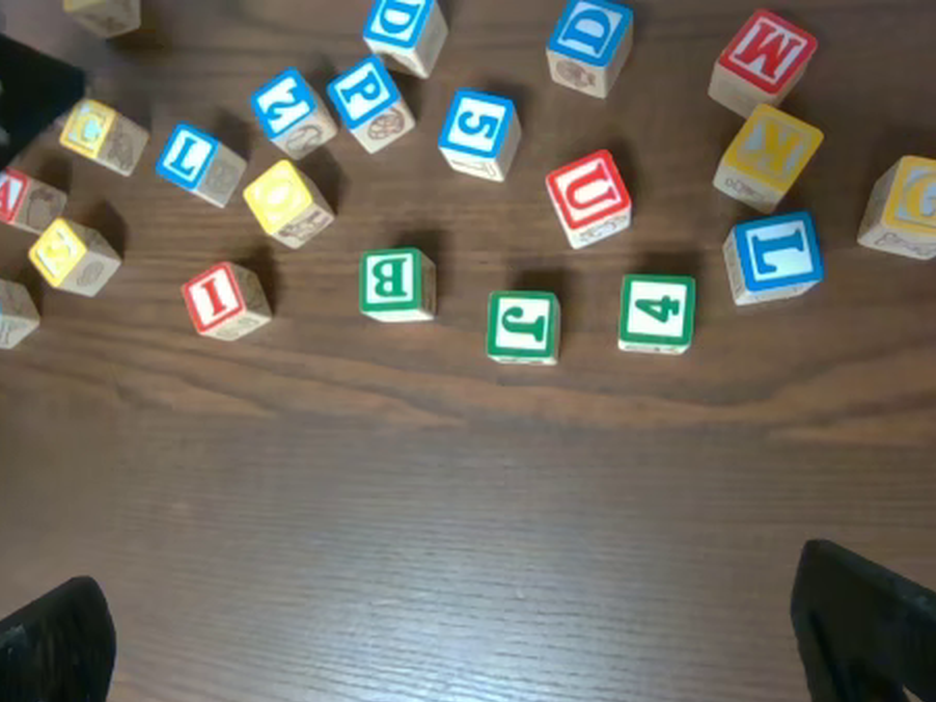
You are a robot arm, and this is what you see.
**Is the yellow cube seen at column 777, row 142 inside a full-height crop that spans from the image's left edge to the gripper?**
no

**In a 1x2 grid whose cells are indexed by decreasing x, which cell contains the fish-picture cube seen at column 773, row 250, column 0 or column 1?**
column 0

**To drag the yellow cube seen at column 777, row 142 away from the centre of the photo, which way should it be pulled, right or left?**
right

